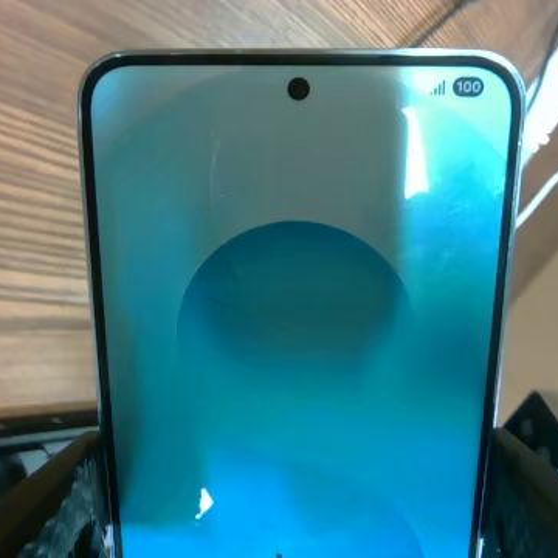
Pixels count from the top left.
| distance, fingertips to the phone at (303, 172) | 5.3cm |
